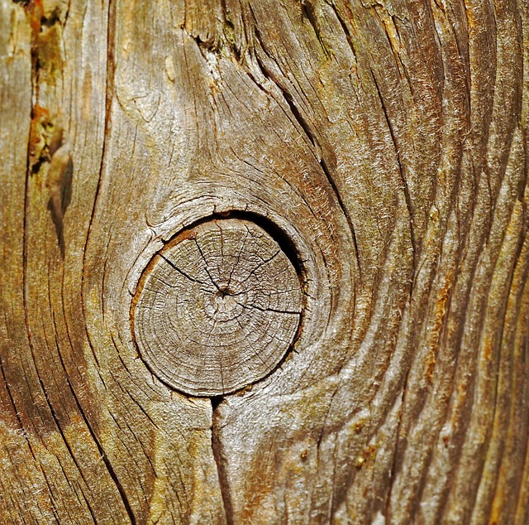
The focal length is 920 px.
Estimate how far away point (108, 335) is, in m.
0.145
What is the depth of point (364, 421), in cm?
15.1
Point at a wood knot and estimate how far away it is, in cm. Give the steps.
Position in the image: (217, 308)
Opposite edges: (166, 382), (267, 233)
Apparent size = √((267 - 166)² + (382 - 233)²) = 180 px
Physical size ≈ 2.9 cm
Depth = focal length × physical size / apparent size = 920 × 2.9 / 180 = 14.8 cm
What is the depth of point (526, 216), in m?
0.151
